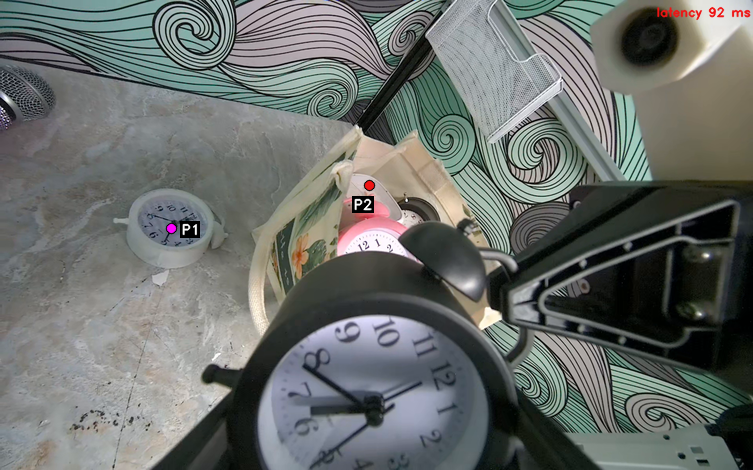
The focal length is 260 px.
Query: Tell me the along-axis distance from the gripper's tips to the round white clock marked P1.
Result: 233 mm.
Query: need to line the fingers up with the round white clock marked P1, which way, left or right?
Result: Left.
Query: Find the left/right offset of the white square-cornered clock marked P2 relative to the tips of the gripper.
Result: 3 mm left.
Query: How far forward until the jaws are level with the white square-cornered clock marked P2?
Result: 282 mm.
